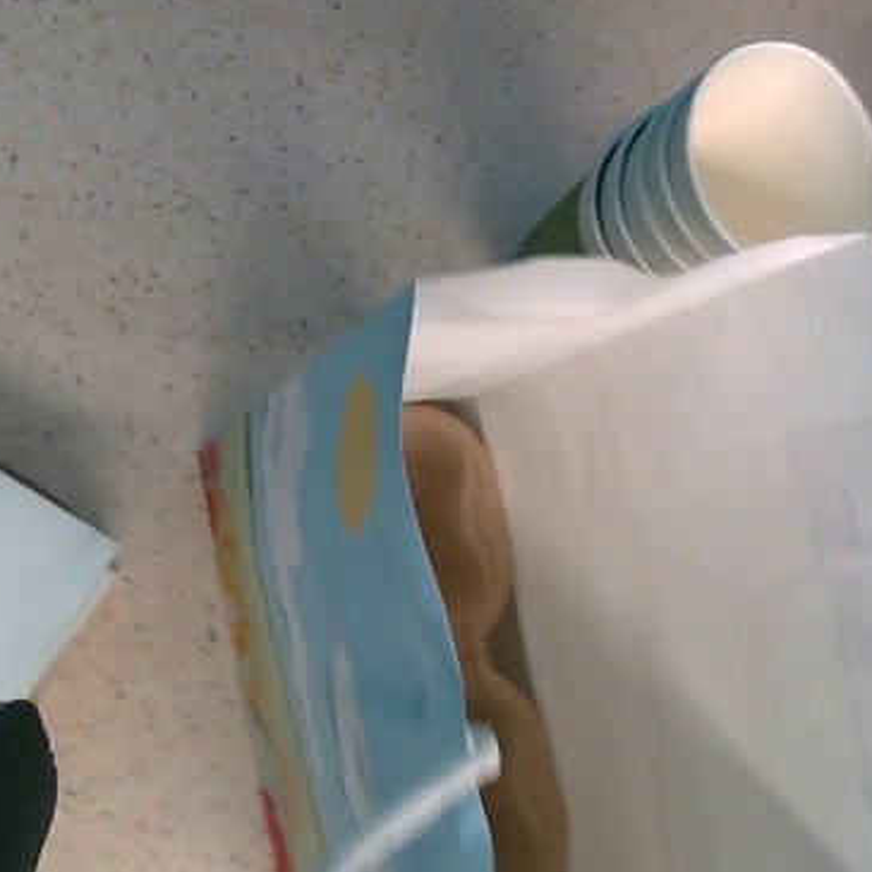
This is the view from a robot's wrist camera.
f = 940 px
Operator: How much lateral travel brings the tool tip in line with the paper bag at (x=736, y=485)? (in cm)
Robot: 6.9 right
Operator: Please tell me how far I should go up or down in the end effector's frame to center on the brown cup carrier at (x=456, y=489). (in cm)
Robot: 13.3 down
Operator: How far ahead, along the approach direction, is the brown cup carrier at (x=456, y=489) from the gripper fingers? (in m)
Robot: 0.263
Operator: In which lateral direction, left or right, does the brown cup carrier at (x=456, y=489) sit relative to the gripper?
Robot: left
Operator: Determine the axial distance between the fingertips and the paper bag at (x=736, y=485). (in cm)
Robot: 16.2
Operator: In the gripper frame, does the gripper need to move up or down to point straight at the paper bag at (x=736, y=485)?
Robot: down
